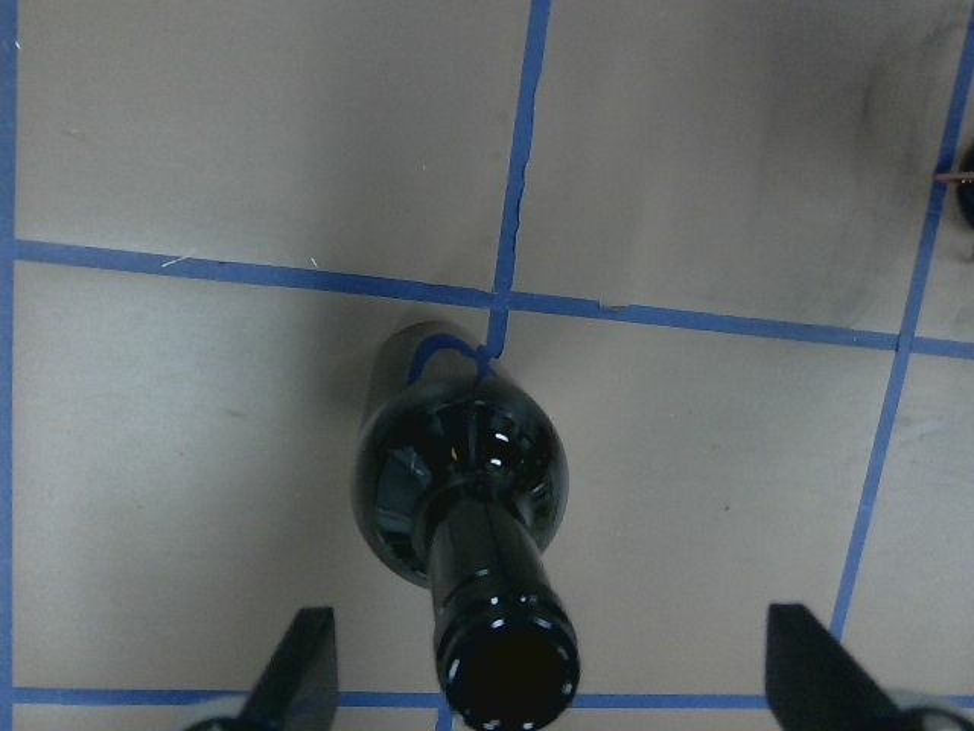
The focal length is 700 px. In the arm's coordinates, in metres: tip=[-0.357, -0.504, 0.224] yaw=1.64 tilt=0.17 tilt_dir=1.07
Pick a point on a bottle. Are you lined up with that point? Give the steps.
Bottle: pixel (461, 475)
Where the gripper would land: (545, 620)
Error right in the image ≈ -0.014 m
Error up in the image ≈ 0.019 m
Image right, in the arm's axes = (cos(yaw), sin(yaw)) = (cos(1.64), sin(1.64)) = (-0.069, 0.998)
Image up, in the arm's axes = (-sin(yaw), cos(yaw)) = (-0.998, -0.069)
Move = error right * image right + error up * image up = -0.014 * (-0.069, 0.998) + 0.019 * (-0.998, -0.069) = (-0.018, -0.015) m
Target = tip + move = (-0.357, -0.504) + (-0.018, -0.015) = (-0.375, -0.519) m
Distance to move = sqrt((-0.018)^2 + (-0.015)^2) = 0.023 m
Lined up (within 0.02 m)? 0.023 >= 0.02, so no
